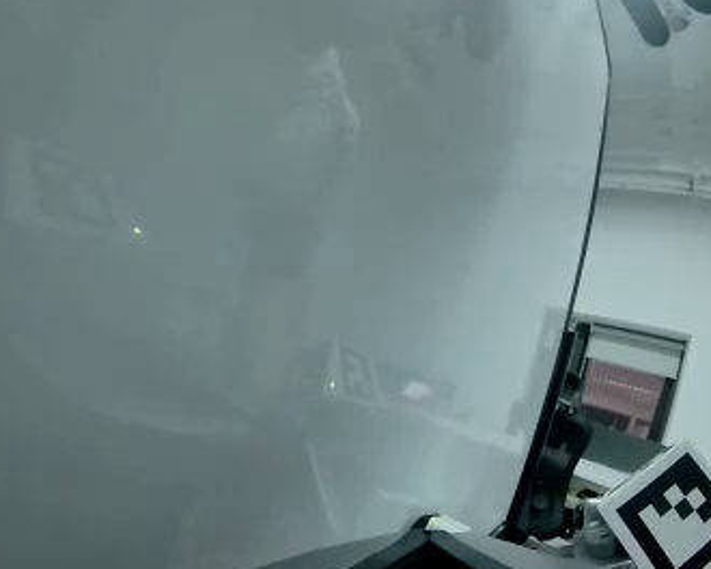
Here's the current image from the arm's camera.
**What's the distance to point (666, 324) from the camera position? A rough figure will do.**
154cm.

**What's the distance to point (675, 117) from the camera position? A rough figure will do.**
156cm.

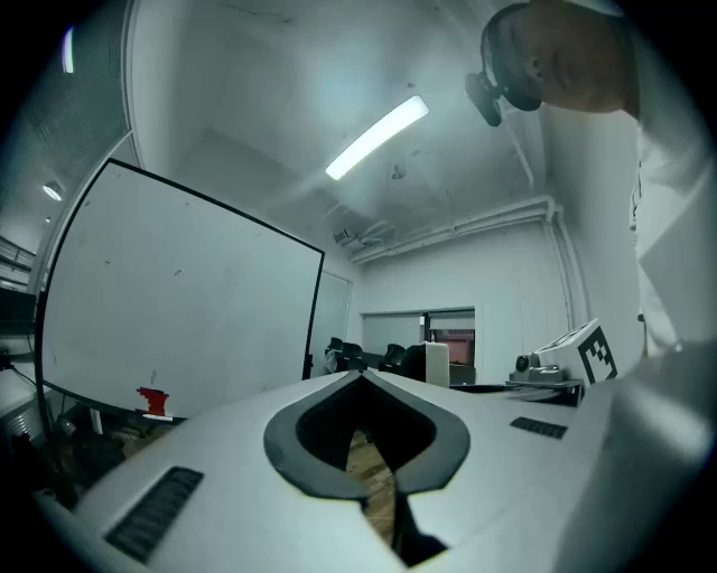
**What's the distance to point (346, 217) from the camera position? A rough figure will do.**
298cm.

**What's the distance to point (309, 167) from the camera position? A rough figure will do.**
228cm.

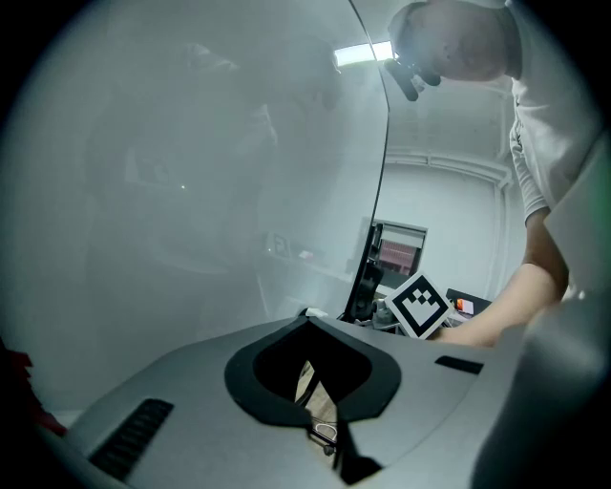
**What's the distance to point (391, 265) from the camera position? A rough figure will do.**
217cm.

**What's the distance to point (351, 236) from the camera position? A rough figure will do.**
34cm.

